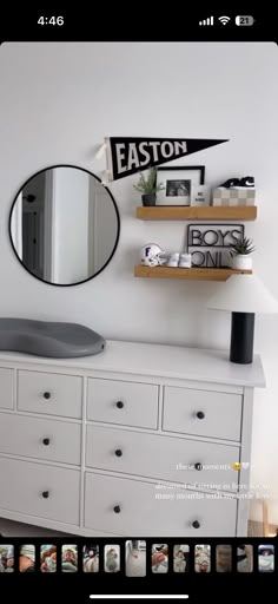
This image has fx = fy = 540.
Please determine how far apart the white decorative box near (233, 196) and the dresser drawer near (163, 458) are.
Around 1.38 metres.
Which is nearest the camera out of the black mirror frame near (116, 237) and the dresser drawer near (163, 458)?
The dresser drawer.
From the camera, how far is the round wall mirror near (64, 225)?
Around 3.20 metres.
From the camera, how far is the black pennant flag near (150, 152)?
Around 3.05 metres.
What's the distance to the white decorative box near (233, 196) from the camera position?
Around 2.84 metres.
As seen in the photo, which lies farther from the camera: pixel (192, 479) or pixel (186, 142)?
Pixel (186, 142).
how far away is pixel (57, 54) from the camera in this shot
Around 3.17 metres.
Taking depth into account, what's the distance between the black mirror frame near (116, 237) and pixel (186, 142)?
Around 0.67 metres.
